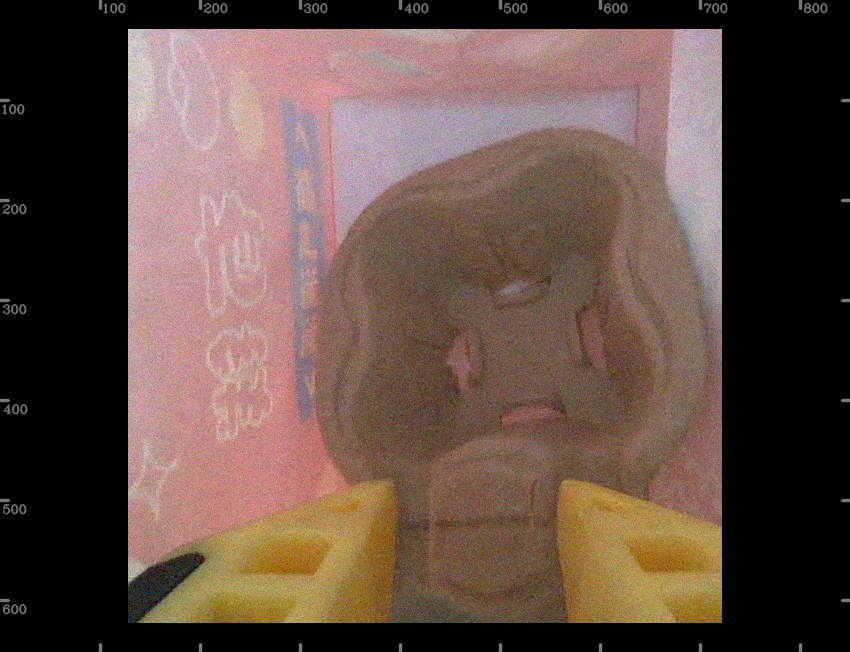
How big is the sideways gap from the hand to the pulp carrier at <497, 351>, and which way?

0.6 centimetres to the right.

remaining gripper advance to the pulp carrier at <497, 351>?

6.6 centimetres.

